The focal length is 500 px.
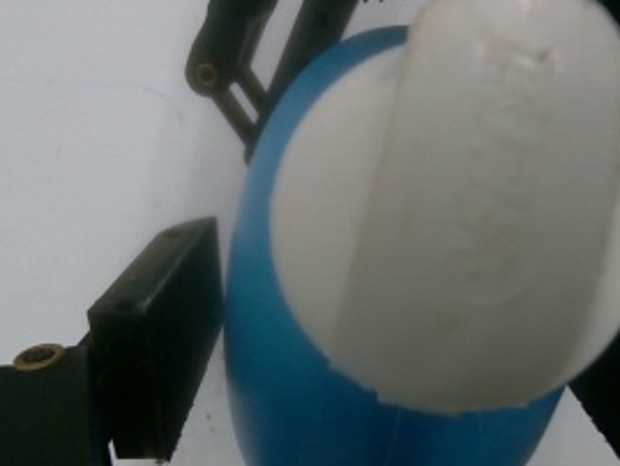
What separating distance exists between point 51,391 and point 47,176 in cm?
30.0

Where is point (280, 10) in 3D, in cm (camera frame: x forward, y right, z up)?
(32.1, -1.9, 14.2)

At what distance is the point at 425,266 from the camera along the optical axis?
6.0cm

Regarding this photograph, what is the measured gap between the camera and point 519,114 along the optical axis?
61 mm

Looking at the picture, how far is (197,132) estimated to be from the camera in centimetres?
31.9

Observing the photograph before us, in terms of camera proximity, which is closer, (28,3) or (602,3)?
(602,3)

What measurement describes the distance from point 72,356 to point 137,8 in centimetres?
31.7

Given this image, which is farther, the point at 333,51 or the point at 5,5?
the point at 5,5

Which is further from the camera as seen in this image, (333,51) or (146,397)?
(333,51)

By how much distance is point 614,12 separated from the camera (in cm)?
9.6

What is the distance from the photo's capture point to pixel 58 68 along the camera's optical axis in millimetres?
331

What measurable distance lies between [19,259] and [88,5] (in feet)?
0.562

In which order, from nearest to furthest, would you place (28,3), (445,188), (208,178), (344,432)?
(445,188), (344,432), (208,178), (28,3)

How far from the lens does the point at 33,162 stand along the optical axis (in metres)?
0.327

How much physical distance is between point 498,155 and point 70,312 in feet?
1.027

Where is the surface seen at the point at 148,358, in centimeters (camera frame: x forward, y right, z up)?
(7.1, -2.3, -1.8)

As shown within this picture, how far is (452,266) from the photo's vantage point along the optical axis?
0.202ft

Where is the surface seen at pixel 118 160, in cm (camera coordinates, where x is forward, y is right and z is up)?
(32.2, -12.1, 4.6)

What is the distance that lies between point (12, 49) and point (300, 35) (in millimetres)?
310

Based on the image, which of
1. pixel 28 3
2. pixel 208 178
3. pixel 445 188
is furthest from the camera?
pixel 28 3

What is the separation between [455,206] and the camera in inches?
2.53

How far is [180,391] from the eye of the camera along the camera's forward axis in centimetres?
8.2

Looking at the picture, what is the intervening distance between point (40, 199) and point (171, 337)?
0.291 m
